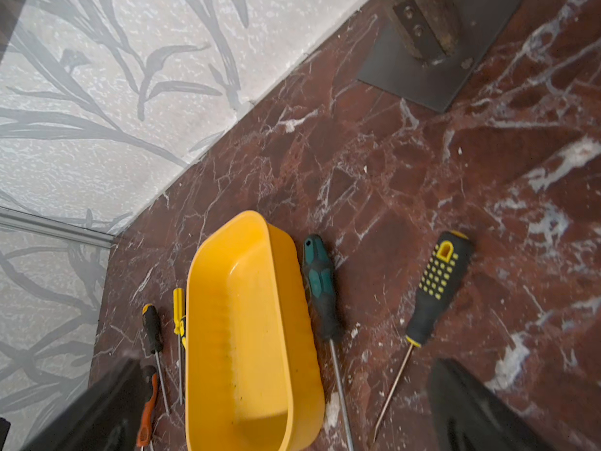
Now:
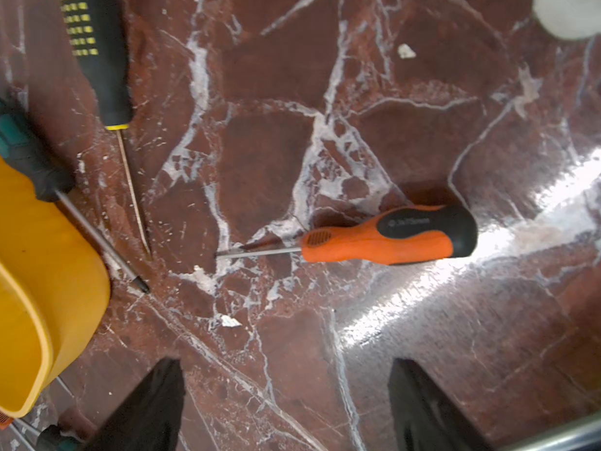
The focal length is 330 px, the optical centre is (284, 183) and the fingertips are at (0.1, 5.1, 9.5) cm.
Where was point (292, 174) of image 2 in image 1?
out of view
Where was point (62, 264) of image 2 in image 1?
[308, 394]
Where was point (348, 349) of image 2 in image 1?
out of view
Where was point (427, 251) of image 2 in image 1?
out of view
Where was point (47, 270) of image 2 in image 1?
[303, 396]
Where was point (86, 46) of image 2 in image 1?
[434, 290]
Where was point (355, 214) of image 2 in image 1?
out of view
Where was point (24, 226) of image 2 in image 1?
[302, 349]
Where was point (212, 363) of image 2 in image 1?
out of view
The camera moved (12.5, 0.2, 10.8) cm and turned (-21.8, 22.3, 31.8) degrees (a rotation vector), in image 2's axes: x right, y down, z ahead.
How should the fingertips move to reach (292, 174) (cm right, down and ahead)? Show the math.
In image 1: out of view, so can't triangulate
Depth ~ 19.0 cm
Right of the camera = (x - centre x) * depth / focal length = (292 - 284) * 19.0 / 330 = 0.5 cm
Down from the camera = (y - centre y) * depth / focal length = (174 - 183) * 19.0 / 330 = -0.5 cm
From the fingertips = (right, down, depth) - fingertips = (0.5, -0.5, 19.0) - (0.1, 5.1, 9.5) = (0.4, -5.6, 9.5) cm
If I closed now, would that point be between the fingertips? no
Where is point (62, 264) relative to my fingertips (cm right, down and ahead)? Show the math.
In image 1: (308, 394)
Lens distortion: small
Without the rotation = (308, 394) rotated by (21.8, -22.3, -31.8) degrees = (250, 245)
Shift in x = 250 - 62 = 188 px
Pixels from centre = 250 - 284 = -34 px
Depth = (focal length * move right - pixels from centre * move ahead) / shift = (330 * 12.5 - (-34) * 10.8) / 188 = (4125 - (-367.2)) / 188 = 4492.2 / 188 = 23.9 cm
Right of the camera ~ -16.1 cm
Down from the camera ~ 5.5 cm
From the fingertips = (right, down, depth) - fingertips = (-16.1, 5.5, 23.9) - (0.1, 5.1, 9.5) = (-16.2, 0.4, 14.4) cm
If I closed now, would that point be between the fingertips? no
